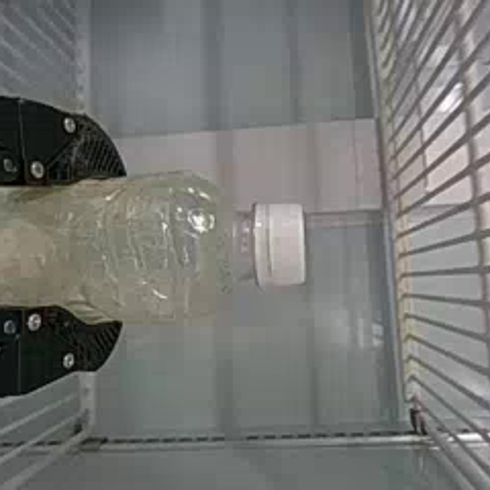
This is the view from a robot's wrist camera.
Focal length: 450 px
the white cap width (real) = 1.7 cm.
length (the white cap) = 2.9 cm.
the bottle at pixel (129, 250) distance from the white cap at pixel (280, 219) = 5.2 cm.
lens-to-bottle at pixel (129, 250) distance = 14.6 cm.
